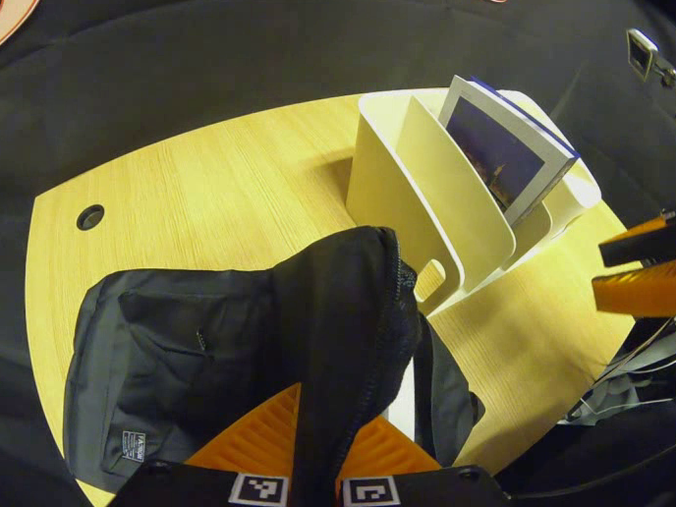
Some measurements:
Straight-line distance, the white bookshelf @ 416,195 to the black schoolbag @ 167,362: 308 millimeters.
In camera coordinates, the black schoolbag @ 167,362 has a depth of 272 millimeters.
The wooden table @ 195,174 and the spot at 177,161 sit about 55 millimeters from each other.
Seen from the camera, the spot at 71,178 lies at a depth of 415 millimeters.
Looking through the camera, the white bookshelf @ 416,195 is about 272 millimeters away.
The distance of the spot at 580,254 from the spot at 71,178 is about 985 millimeters.
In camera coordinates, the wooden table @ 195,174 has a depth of 448 millimeters.
